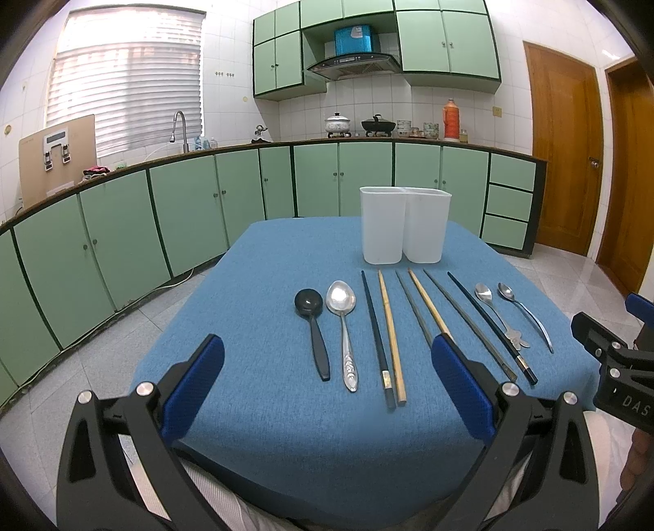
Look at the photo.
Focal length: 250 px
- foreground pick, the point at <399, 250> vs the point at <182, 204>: the point at <399, 250>
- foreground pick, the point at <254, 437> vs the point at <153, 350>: the point at <254, 437>
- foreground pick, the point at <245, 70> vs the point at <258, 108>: the point at <245, 70>
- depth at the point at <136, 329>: 97.8 cm
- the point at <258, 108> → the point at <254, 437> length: 284.6 cm
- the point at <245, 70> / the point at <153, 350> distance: 276.2 cm
